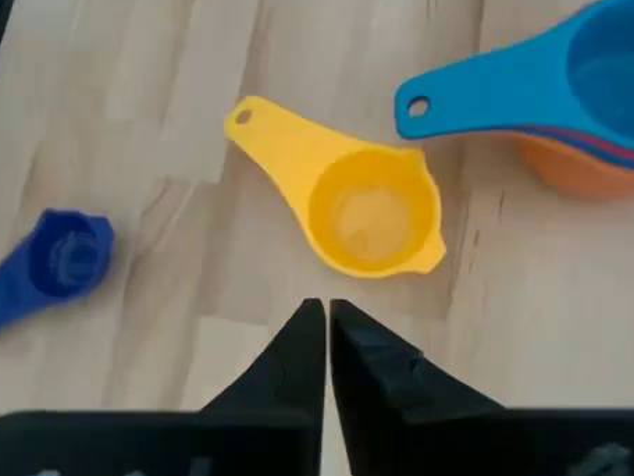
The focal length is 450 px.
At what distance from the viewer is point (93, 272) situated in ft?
0.820

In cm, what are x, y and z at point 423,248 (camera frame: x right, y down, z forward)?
(4.9, 0.5, 21.3)

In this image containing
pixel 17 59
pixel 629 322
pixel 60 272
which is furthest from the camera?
pixel 17 59

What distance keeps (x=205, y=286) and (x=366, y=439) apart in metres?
0.199

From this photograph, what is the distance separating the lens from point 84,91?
0.298m

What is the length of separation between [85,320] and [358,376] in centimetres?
23.9

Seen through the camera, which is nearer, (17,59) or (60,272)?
(60,272)

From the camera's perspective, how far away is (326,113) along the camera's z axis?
0.886 ft

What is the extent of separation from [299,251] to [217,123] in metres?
0.097

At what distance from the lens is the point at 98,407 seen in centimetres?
25.4

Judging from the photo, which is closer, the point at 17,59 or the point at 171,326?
the point at 171,326

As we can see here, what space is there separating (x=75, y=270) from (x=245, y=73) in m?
0.159

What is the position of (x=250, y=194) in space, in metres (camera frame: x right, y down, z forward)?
(-0.039, -0.026, 0.266)

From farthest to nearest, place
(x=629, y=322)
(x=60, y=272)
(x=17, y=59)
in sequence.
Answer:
1. (x=17, y=59)
2. (x=60, y=272)
3. (x=629, y=322)

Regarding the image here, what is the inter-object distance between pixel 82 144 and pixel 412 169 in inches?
8.42

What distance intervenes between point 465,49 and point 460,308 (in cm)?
14.8

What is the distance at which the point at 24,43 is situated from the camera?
31.3 cm

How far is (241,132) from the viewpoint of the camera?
9.74 inches

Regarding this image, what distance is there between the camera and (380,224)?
0.248 metres

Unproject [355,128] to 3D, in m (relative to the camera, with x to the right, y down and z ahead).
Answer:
(0.022, -0.064, 0.266)

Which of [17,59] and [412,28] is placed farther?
[17,59]

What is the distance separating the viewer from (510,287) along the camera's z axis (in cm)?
23.8

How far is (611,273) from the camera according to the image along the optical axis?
0.764 ft
